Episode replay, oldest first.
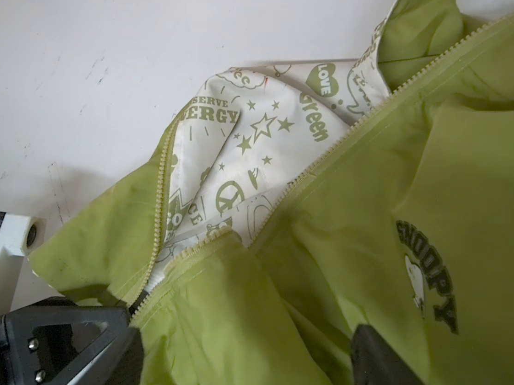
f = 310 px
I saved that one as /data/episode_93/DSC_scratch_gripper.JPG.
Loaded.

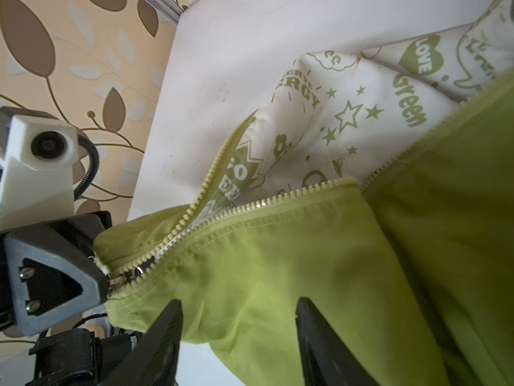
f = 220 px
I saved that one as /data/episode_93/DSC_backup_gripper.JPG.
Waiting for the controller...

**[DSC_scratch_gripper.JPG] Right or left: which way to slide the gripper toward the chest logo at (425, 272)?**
right

